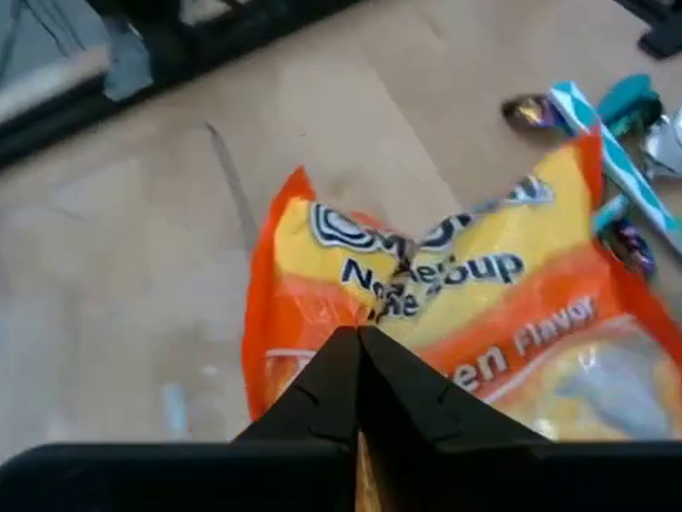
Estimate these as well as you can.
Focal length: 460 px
Input: Which of pixel (664, 46) and pixel (40, 185) is the camera farther from?
Output: Pixel (40, 185), by depth.
Input: I'm trying to figure out if pixel (321, 30) or pixel (363, 192) is closer to the camera. Which?
Output: Going with pixel (363, 192).
Input: Need depth of pixel (226, 458) from the camera. Give it in metres. Roughly is fine.
Output: 0.03 metres from the camera.
Input: Quick one: depth of pixel (171, 384), in metres? Roughly is fine.
Output: I'd estimate 0.29 metres.
Input: How far is it from pixel (321, 30) over to pixel (363, 192), in metres? Roughly is fine.
Output: 0.22 metres
Input: Tell me the distance from the camera to pixel (355, 189). Give it in metres. Roughly is fine.
Output: About 0.34 metres from the camera.
